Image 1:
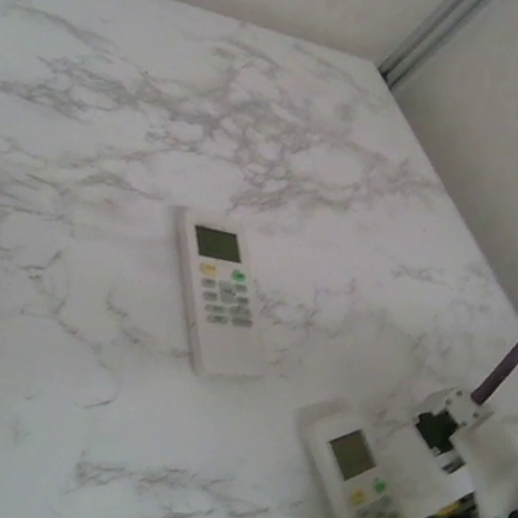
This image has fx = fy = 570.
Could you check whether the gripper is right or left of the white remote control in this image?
Left.
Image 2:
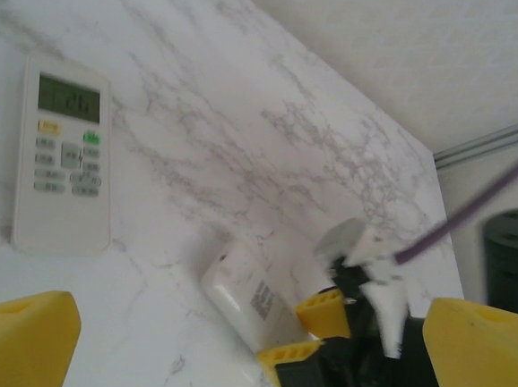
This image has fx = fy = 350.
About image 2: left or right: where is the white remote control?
Left.
